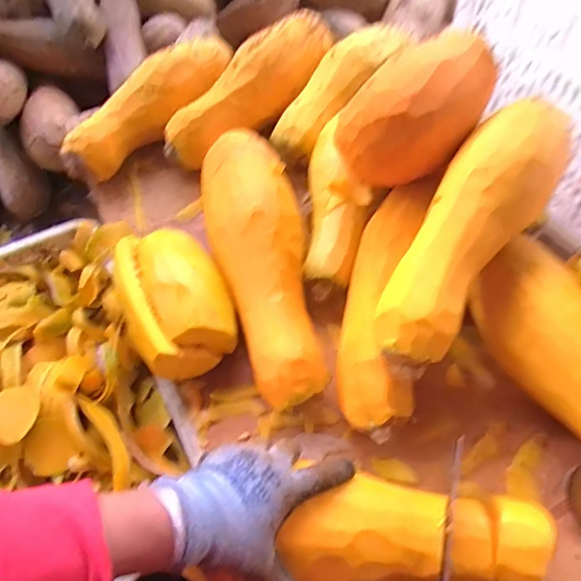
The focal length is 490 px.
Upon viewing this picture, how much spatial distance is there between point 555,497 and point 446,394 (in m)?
0.155

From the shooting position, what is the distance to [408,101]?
556mm

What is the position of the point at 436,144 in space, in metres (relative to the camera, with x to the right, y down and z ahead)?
(0.173, -0.173, 0.585)

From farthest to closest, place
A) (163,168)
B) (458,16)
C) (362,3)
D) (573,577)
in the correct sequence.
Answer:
(362,3)
(163,168)
(458,16)
(573,577)

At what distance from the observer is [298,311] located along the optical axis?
60.7 centimetres

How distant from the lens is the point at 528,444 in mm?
559

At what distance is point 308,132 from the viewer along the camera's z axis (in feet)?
2.548

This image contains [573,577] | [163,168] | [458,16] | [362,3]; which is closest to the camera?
[573,577]

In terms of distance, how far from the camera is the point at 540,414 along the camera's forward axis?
22.44 inches

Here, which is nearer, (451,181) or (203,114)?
(451,181)

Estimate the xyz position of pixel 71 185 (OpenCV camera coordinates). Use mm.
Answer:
(-508, -243, 1137)

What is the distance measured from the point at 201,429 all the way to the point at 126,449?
3.75 inches

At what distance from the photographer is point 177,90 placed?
800 mm

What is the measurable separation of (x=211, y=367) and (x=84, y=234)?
319mm

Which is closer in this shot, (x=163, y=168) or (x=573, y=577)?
(x=573, y=577)

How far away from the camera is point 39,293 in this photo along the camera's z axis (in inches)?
28.52

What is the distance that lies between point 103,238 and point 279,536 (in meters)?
0.523

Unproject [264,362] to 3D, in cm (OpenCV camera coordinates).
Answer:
(-3.0, 8.4, 56.7)

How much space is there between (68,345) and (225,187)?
30.3 centimetres

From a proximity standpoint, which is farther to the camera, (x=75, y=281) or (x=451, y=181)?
(x=75, y=281)

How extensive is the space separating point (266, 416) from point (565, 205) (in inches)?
20.59

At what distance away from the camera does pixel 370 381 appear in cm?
53.9

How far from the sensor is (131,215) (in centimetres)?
79.0
